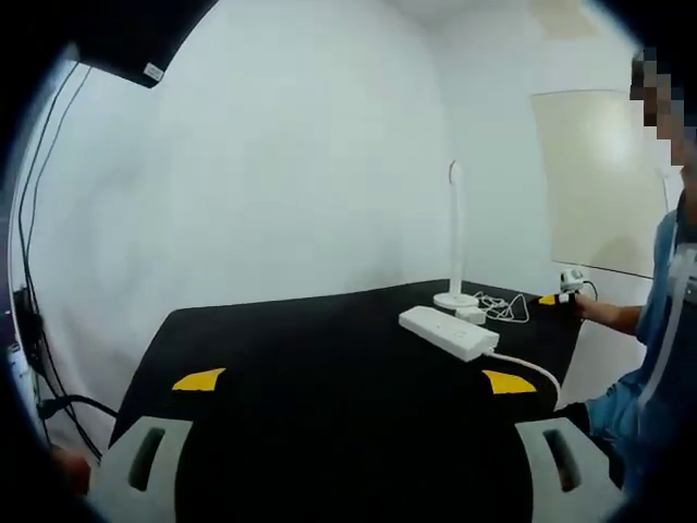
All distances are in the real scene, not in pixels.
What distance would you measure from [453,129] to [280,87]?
920 mm

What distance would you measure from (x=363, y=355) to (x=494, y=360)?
23.0 cm

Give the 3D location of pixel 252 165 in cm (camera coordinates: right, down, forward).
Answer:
(-29.9, -29.9, 58.0)

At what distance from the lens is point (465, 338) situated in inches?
13.67

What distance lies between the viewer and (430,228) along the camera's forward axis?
3.341ft

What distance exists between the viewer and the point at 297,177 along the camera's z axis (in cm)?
66.3

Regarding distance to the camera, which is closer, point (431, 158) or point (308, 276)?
point (308, 276)

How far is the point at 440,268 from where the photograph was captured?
3.570 feet

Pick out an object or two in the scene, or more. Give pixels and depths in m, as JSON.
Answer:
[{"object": "black table", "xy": [315, 371], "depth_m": 0.310}, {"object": "white desk lamp", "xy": [455, 234], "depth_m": 0.707}, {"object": "white power strip", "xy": [450, 332], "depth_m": 0.377}]

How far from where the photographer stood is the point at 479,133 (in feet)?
2.92

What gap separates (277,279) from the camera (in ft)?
2.20

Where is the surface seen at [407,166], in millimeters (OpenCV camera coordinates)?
(231, -434, 903)

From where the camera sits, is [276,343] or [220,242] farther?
[220,242]

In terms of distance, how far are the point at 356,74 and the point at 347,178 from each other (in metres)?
0.49

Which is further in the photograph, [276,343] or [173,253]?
[173,253]

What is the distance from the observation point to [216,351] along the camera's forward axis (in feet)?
1.07

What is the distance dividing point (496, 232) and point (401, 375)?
0.90 metres

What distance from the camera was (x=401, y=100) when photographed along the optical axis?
84.5 cm
